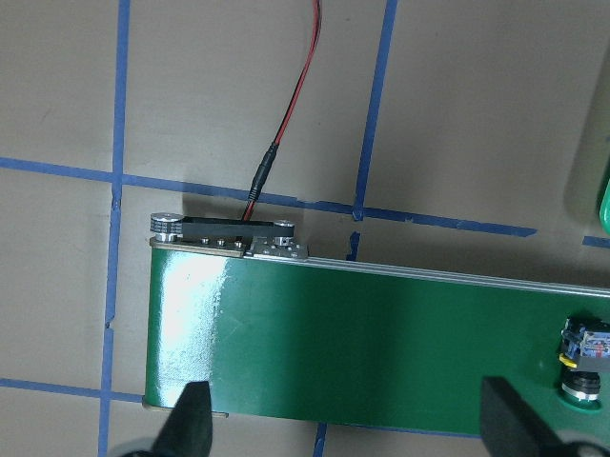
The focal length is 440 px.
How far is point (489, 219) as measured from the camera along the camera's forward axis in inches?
17.71

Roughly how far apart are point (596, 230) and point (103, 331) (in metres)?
0.524

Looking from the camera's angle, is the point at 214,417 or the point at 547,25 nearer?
the point at 547,25

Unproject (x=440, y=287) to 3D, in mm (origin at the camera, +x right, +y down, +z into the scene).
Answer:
(116, 50, 386)

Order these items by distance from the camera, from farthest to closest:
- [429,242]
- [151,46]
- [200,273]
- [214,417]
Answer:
[214,417] → [429,242] → [151,46] → [200,273]

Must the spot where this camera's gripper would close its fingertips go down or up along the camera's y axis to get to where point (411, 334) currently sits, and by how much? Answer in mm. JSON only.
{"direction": "down", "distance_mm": 36}

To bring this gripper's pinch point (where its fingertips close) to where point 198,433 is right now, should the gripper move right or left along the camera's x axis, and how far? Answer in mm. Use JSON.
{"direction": "left", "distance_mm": 44}

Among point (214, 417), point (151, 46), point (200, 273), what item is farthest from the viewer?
point (214, 417)

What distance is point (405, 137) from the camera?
43.0 cm

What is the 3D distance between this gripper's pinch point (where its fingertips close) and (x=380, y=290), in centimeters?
23.1

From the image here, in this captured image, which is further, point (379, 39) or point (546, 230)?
point (546, 230)

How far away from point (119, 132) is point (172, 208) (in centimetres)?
8.7

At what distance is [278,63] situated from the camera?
41.3 centimetres

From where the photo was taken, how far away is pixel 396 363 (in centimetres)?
40.1

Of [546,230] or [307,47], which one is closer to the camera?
[307,47]

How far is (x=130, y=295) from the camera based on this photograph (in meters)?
0.458

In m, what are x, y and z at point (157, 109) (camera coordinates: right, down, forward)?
(-0.142, -0.115, 0.420)

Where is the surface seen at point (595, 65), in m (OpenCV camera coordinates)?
(0.274, -0.158, 0.420)

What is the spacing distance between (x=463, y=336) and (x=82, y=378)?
1.304 ft

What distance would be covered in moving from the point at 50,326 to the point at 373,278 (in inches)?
13.49

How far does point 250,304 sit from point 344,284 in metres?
0.085

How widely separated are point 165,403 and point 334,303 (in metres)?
0.182

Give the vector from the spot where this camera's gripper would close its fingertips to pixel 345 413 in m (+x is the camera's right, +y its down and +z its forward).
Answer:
(0.023, 0.113, 0.251)

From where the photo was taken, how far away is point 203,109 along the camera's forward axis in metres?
0.421

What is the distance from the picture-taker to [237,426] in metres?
0.494

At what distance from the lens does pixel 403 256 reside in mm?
456

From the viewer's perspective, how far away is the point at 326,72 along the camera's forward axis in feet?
1.365
